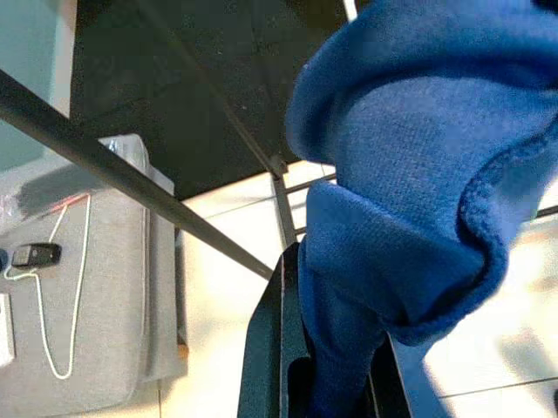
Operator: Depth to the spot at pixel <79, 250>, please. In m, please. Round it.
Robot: 0.66 m
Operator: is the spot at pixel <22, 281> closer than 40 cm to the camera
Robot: no
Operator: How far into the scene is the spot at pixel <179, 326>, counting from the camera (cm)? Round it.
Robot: 93 cm
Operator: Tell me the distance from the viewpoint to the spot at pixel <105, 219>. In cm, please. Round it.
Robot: 66 cm
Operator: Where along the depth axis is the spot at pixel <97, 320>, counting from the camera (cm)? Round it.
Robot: 62 cm
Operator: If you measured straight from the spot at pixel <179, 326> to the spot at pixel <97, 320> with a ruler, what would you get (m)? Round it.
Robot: 0.33 m
